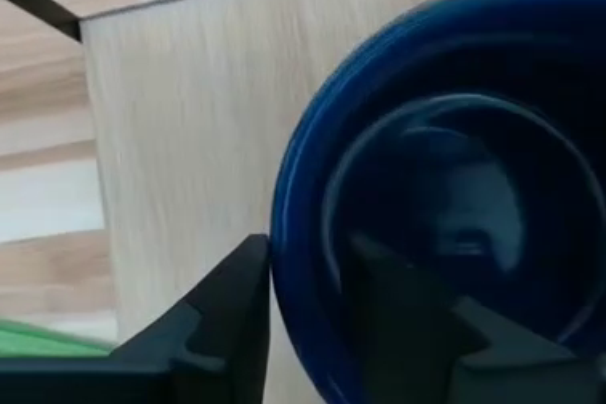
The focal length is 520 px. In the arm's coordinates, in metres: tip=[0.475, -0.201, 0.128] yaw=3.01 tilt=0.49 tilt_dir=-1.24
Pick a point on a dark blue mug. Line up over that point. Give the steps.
Dark blue mug: at (568, 85)
Going straight down, the gripper lands at: (303, 254)
Error right in the picture ≈ 0.062 m
Error up in the picture ≈ 0.040 m
Picture right, in the arm's axes = (cos(yaw), sin(yaw)) = (cos(3.01), sin(3.01)) = (-0.991, 0.131)
Picture up, in the arm's axes = (-sin(yaw), cos(yaw)) = (-0.131, -0.991)
Move = error right * picture right + error up * picture up = 0.062 * (-0.991, 0.131) + 0.040 * (-0.131, -0.991) = (-0.067, -0.032) m
New position = tip + move = (0.475, -0.201) + (-0.067, -0.032) = (0.408, -0.233) m
Length of the move = sqrt((-0.067)^2 + (-0.032)^2) = 0.074 m
Already lined up (within 0.02 m)? 0.074 >= 0.02, so no
